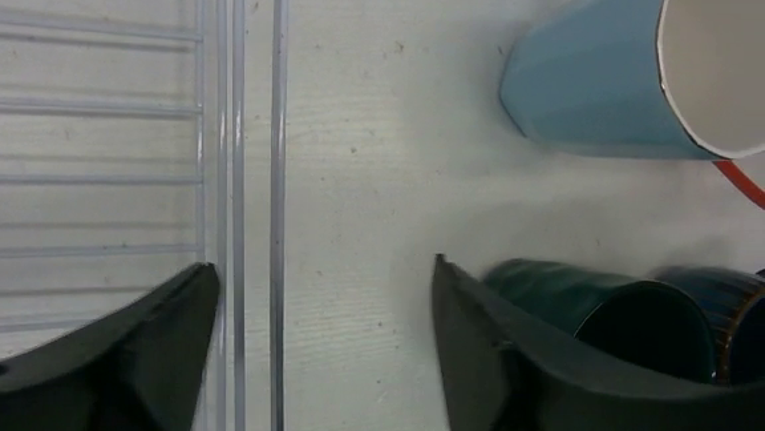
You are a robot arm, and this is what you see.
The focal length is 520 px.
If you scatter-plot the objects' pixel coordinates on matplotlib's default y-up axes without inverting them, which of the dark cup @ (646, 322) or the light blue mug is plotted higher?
The dark cup.
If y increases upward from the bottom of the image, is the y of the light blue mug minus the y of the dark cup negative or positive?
Positive.
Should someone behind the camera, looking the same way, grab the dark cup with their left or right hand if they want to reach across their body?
Left.
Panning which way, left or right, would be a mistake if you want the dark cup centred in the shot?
Left.
